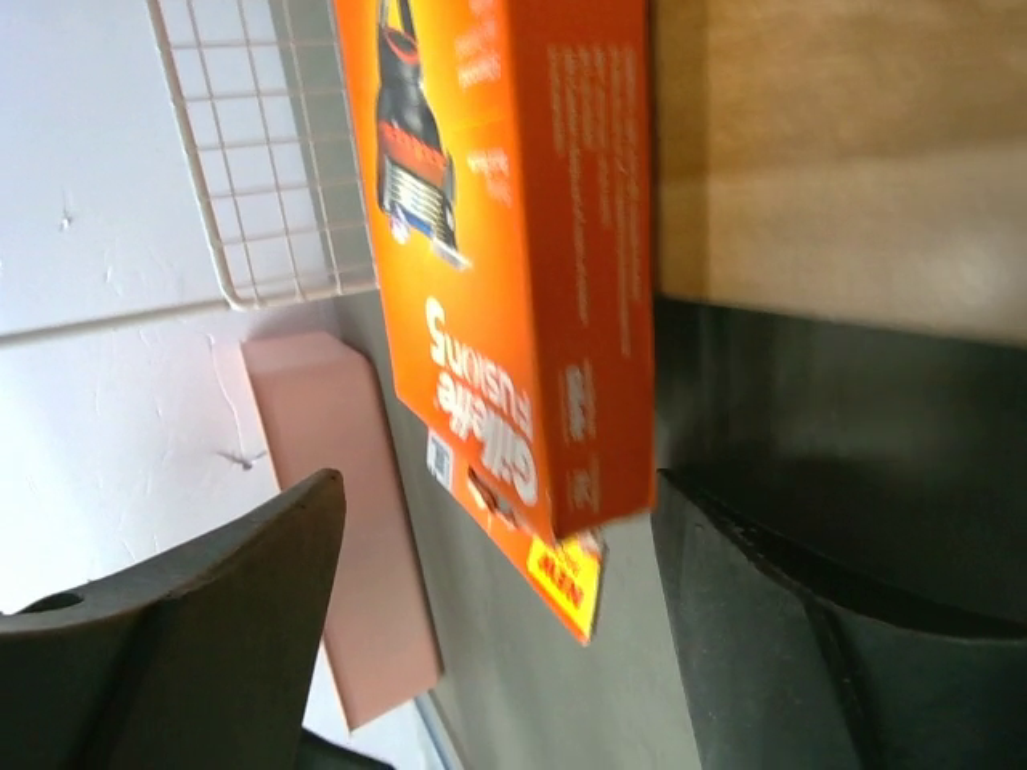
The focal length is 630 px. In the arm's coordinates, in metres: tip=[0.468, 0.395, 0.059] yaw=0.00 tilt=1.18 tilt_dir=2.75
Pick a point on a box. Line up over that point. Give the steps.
Box: pixel (498, 111)
Spot straight below the gripper: (497, 475)
Gap right in the image ≈ 0.014 m
Gap up in the image ≈ 0.081 m
Image right, in the arm's axes = (cos(yaw), sin(yaw)) = (cos(0.00), sin(0.00)) = (1.000, 0.000)
Image up, in the arm's axes = (-sin(yaw), cos(yaw)) = (0.000, 1.000)
Move = gap right × image right + gap up × image up = 0.014 × (1.000, 0.000) + 0.081 × (0.000, 1.000) = (0.014, 0.081) m
New position = tip + move = (0.468, 0.395) + (0.014, 0.081) = (0.482, 0.476) m
Distance to move = √(0.014² + 0.081²) = 0.082 m
Lined up to begin with (within 0.02 m)? 0.082 ≥ 0.02, so no
